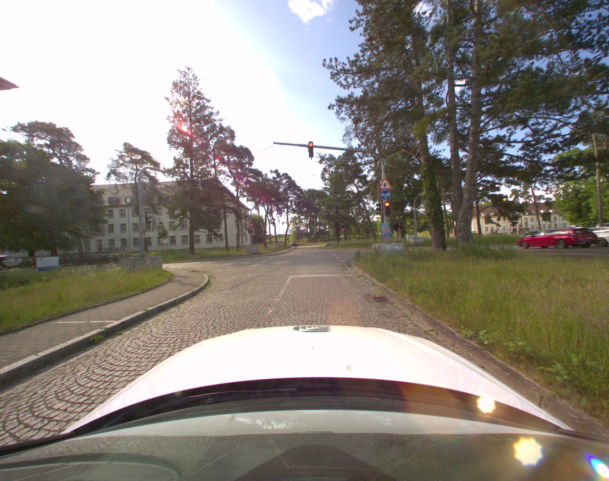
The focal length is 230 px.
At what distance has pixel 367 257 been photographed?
11187mm

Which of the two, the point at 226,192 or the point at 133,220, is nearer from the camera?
the point at 226,192

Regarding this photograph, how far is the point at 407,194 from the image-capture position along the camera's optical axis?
42.7 m

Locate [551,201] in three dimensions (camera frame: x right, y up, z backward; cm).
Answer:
(7211, 1097, -6763)

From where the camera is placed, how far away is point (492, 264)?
7112mm

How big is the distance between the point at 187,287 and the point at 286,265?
280 inches

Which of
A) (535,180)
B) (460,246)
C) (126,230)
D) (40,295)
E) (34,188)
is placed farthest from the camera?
(126,230)

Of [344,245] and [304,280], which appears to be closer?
[304,280]

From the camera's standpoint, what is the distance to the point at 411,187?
134 ft

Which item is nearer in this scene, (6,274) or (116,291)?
(116,291)

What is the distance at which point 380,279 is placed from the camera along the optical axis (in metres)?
7.76

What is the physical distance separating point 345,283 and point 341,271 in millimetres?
3119

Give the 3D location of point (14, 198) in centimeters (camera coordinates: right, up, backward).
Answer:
(-2820, 382, -2187)

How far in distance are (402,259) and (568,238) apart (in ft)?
51.4

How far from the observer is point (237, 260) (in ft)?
72.5

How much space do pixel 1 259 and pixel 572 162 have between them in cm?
3303

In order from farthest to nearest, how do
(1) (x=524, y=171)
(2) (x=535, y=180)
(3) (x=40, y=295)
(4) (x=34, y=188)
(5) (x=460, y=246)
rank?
(4) (x=34, y=188)
(2) (x=535, y=180)
(1) (x=524, y=171)
(5) (x=460, y=246)
(3) (x=40, y=295)

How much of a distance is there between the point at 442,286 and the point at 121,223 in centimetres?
6858

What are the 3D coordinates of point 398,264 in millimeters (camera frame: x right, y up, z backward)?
(3572, -984, -9030)

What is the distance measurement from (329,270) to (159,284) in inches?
291

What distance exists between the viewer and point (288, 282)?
8.33 m

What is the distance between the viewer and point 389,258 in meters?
10.2

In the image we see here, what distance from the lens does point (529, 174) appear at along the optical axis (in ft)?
49.2
